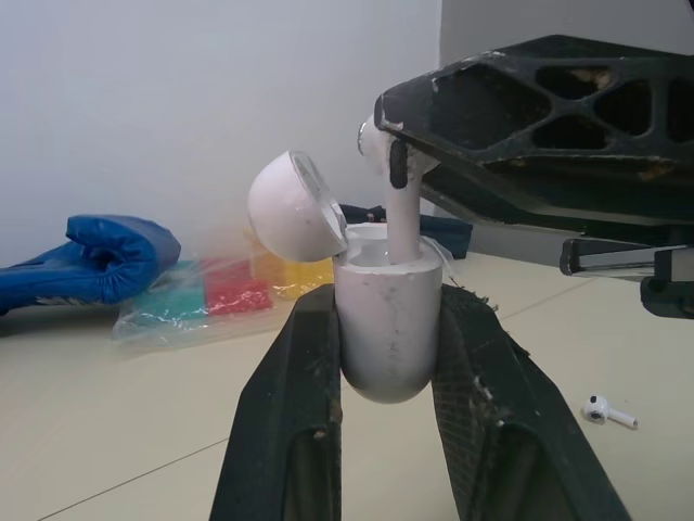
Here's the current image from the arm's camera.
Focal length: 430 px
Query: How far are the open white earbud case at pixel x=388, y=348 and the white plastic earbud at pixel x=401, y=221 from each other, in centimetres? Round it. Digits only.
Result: 2
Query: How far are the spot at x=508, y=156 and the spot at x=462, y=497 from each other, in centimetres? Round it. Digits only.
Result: 5
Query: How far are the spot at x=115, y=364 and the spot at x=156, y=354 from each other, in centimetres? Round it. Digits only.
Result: 3
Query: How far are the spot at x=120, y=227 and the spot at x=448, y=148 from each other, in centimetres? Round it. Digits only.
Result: 49
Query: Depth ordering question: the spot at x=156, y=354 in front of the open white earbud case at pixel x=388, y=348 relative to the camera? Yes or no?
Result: no
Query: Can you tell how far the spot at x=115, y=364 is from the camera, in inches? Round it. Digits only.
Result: 13
